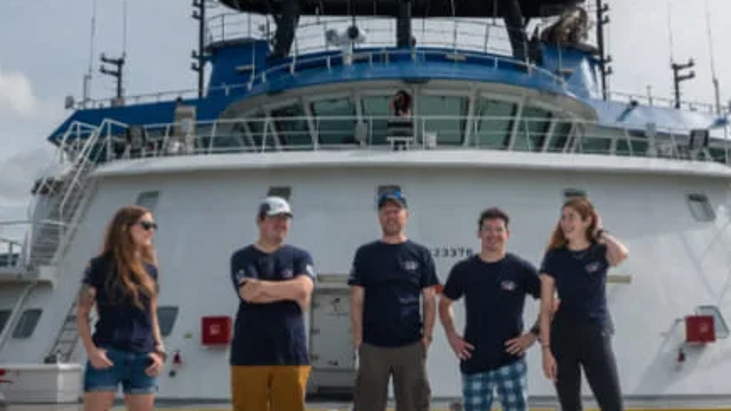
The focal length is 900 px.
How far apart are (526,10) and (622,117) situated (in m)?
14.4

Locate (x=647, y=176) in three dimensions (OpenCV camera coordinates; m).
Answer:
(5.35, -0.56, 16.80)

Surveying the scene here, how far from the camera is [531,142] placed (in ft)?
67.2

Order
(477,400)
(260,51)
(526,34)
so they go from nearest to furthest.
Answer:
(477,400), (526,34), (260,51)

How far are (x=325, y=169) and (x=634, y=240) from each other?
18.8 ft

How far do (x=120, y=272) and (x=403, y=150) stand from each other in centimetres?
1132

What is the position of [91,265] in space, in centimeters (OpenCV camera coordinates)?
(-165, 36, 555)

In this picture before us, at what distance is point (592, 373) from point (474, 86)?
13.6m

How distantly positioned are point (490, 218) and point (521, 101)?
13.7m

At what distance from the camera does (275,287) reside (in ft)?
19.0

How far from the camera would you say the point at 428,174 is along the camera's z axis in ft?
53.2

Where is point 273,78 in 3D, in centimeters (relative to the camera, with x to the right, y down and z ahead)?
(-209, -292, 2069)

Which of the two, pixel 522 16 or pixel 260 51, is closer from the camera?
pixel 522 16

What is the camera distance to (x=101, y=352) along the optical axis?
17.8 feet

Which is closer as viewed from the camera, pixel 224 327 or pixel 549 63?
pixel 224 327

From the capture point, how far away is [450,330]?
6.21 m

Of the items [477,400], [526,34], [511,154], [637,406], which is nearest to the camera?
[477,400]

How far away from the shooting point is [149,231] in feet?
18.5

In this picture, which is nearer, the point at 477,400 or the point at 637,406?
the point at 477,400

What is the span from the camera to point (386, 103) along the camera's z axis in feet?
62.5

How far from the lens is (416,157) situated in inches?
630

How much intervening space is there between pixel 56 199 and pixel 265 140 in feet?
16.5

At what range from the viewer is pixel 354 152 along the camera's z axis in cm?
1647
